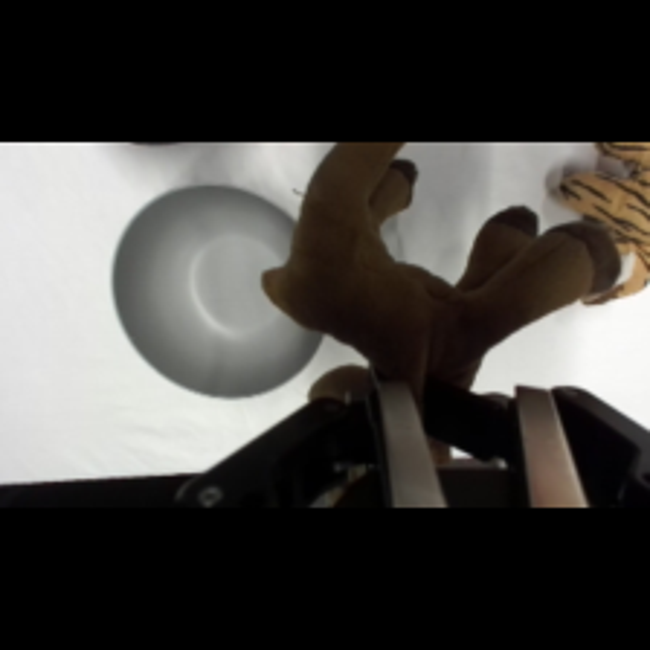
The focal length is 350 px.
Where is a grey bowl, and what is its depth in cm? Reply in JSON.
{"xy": [190, 300], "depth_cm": 32.8}
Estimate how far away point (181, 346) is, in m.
0.326
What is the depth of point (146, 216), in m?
0.259
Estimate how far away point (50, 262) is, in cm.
33.4
